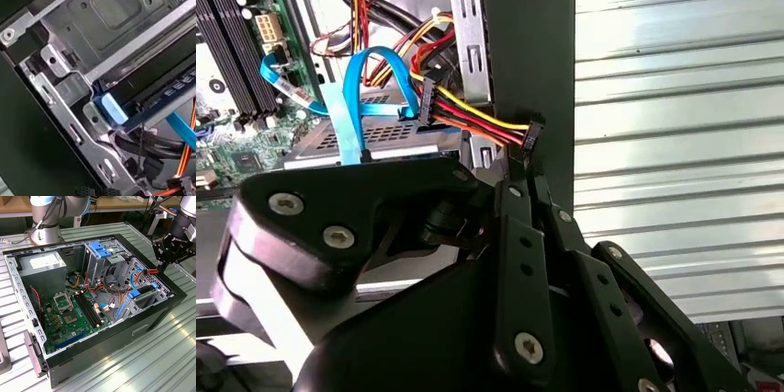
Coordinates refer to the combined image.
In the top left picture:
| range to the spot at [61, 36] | 343 millimeters. |
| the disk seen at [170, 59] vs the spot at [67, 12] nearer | The disk seen at [170, 59]. |
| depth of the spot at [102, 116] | 196 millimeters. |
